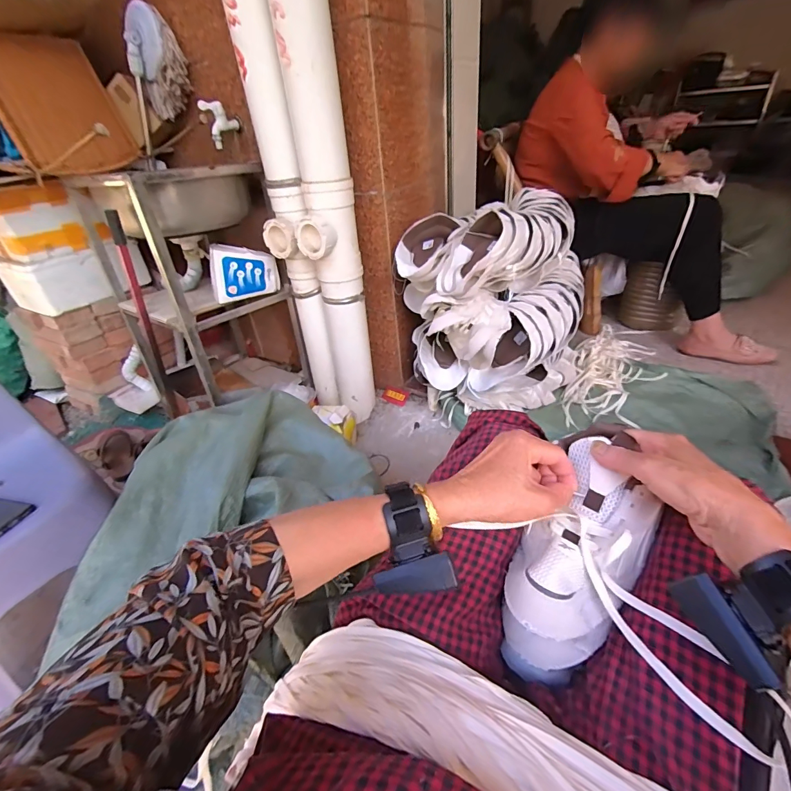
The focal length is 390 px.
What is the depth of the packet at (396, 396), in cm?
124.6
